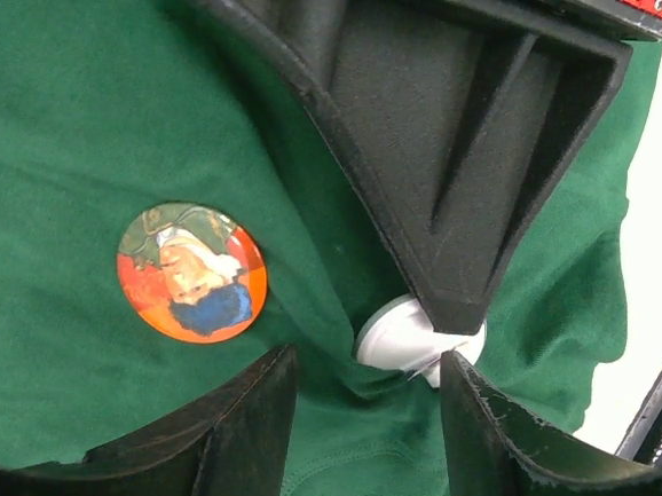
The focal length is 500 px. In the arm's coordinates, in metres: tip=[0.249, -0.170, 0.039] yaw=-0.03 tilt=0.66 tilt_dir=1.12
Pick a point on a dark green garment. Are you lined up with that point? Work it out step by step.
Dark green garment: at (77, 120)
Spot straight below the gripper: (368, 358)
Gap right in the picture ≈ -0.073 m
Gap up in the picture ≈ 0.068 m
Picture right, in the arm's axes = (cos(yaw), sin(yaw)) = (cos(-0.03), sin(-0.03)) = (1.000, -0.030)
Picture up, in the arm's axes = (-sin(yaw), cos(yaw)) = (0.030, 1.000)
Move = gap right · picture right + gap up · picture up = -0.073 · (1.000, -0.030) + 0.068 · (0.030, 1.000) = (-0.071, 0.070) m
Target = tip + move = (0.249, -0.170) + (-0.071, 0.070) = (0.178, -0.100) m
Distance to move = √((-0.071)² + 0.070²) = 0.100 m
Lined up (within 0.02 m)? 0.100 ≥ 0.02, so no
